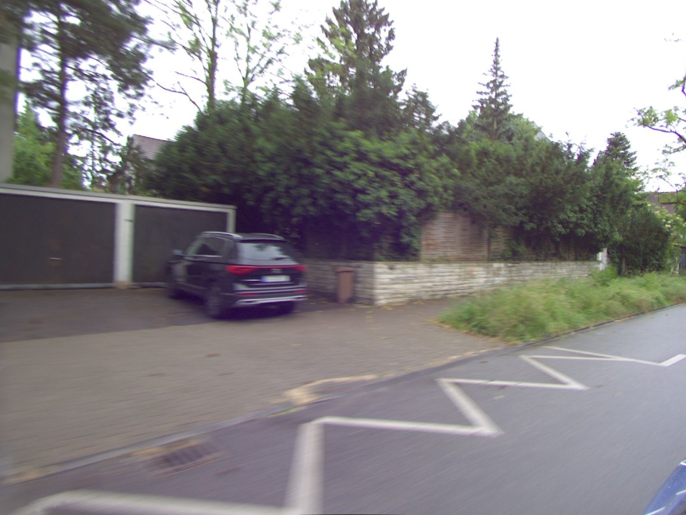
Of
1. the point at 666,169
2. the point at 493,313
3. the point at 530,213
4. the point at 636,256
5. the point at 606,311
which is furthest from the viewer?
the point at 636,256

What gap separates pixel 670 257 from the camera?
90.3ft

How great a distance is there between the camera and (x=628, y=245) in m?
24.6

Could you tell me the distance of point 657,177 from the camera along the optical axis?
22241 mm

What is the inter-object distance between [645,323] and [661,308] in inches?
144

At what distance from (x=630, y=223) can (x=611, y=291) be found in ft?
54.2

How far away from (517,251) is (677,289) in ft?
17.0

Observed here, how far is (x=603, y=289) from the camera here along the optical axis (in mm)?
11928

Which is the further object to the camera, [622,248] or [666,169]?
[622,248]

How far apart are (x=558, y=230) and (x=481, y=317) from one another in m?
10.0

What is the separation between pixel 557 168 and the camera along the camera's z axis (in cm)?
1523

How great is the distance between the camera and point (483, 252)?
14.5 meters

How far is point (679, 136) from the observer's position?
72.4 ft

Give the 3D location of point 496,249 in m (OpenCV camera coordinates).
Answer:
(5.76, -0.29, 15.05)

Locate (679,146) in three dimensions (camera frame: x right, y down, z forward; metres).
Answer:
(18.67, -5.79, 22.33)

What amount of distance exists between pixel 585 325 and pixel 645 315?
3.87 m

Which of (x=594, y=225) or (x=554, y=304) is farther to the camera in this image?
(x=594, y=225)

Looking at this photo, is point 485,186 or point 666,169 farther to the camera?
point 666,169

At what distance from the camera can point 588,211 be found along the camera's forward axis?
17014 millimetres

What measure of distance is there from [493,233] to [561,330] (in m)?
5.89

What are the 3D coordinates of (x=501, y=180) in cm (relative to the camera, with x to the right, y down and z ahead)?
(620, -274, 1561)

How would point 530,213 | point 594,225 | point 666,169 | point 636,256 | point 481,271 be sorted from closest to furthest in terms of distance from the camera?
point 481,271 → point 530,213 → point 594,225 → point 666,169 → point 636,256

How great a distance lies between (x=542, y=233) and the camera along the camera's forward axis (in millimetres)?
16967
